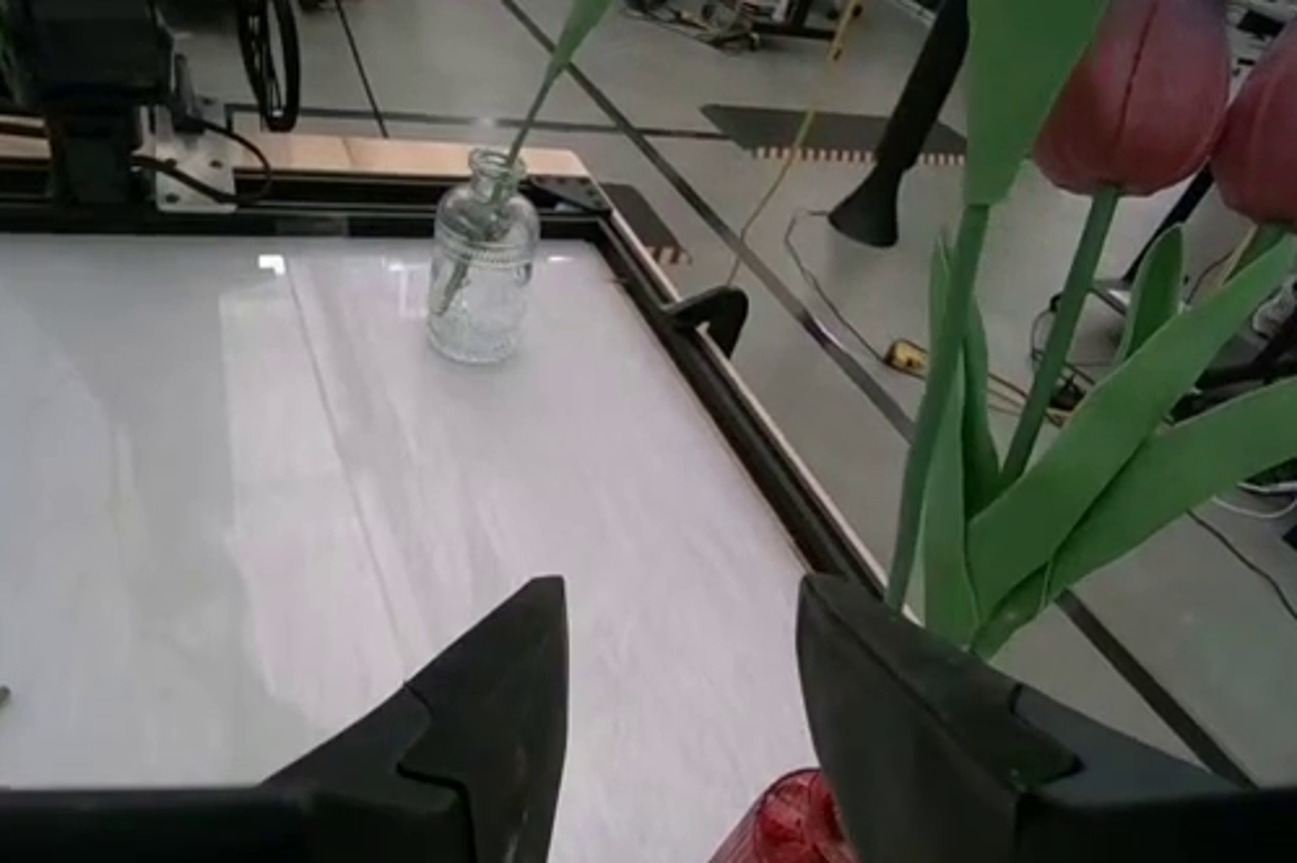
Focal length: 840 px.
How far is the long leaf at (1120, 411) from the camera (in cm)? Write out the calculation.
True span ≈ 1.5 cm
Opposite edges: (1095, 388), (1147, 435)
Span in the image = √((1147 - 1095)² + (435 - 388)²) = 70 px
Depth = focal length × true span / span in the image = 840 × 1.5 / 70 = 18.0 cm
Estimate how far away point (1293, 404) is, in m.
0.162
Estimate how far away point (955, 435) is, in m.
0.197
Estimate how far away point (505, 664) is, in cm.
7.7
